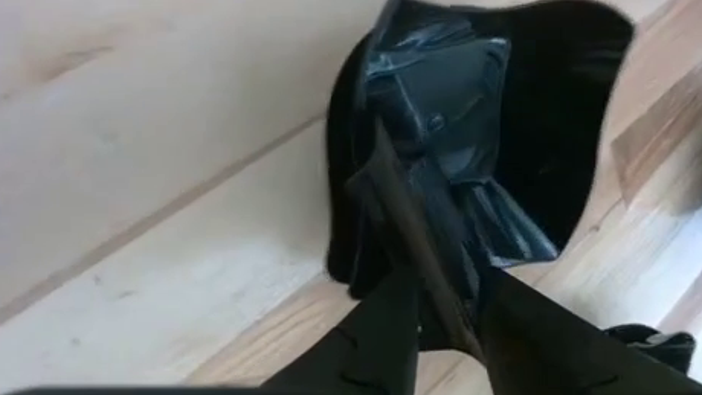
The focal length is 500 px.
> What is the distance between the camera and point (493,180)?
16.8 centimeters.
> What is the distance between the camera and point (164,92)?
14.2 centimeters.
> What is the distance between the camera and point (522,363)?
7.6 centimeters.
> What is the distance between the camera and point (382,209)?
12.3 centimeters.
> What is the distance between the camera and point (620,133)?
23.3 centimeters.
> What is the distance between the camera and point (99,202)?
14.0 centimeters.
